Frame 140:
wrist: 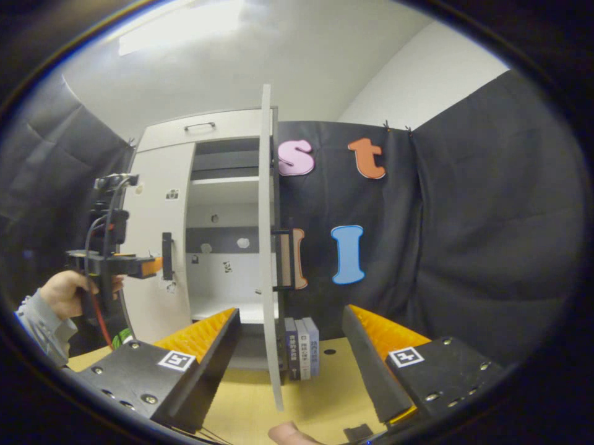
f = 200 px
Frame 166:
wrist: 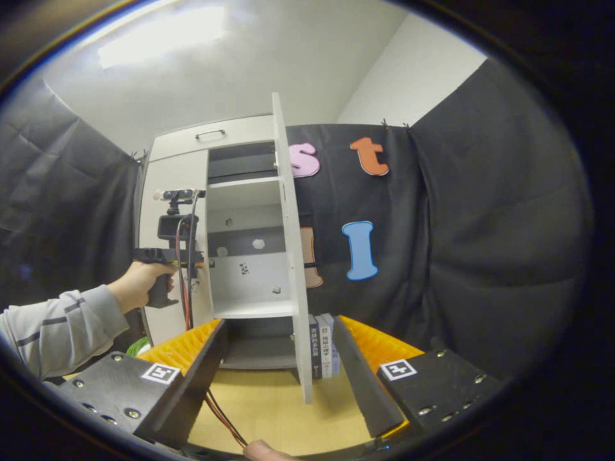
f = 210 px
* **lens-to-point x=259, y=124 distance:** 25.3 inches
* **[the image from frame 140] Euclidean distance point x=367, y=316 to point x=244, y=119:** 27.3 inches
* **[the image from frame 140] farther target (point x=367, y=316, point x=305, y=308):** point x=305, y=308
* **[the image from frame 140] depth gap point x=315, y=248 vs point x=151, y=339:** 20.0 inches
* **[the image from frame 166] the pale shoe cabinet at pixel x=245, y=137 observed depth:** 24.4 inches
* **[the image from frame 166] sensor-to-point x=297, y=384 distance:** 20.1 inches
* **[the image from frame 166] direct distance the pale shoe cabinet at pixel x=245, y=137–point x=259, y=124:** 3.4 inches
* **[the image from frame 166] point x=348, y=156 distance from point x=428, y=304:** 42.0 inches
